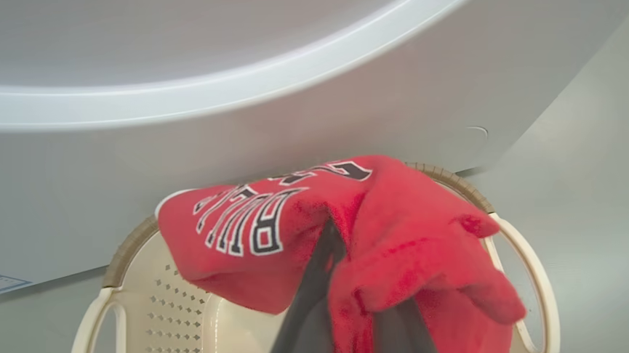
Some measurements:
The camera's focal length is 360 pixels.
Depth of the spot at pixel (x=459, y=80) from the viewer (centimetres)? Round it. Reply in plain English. Roughly 23 cm.
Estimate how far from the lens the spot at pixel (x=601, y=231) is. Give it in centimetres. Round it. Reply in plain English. The camera is 38 cm from the spot at pixel (x=601, y=231).
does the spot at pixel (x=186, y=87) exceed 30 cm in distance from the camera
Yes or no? No.
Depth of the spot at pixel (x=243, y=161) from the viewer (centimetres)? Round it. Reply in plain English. The spot at pixel (x=243, y=161) sits about 24 cm away.
